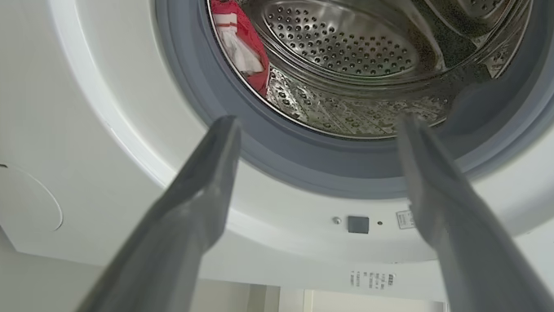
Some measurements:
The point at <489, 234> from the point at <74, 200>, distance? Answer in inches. It's about 19.1 inches.
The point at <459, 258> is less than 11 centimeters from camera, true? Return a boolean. True
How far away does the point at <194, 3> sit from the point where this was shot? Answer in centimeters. 34.6 centimeters.
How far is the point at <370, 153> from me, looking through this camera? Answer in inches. Estimated at 16.4 inches.
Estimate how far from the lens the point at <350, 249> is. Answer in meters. The depth is 0.443 meters.
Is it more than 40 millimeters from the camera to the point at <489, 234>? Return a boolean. True
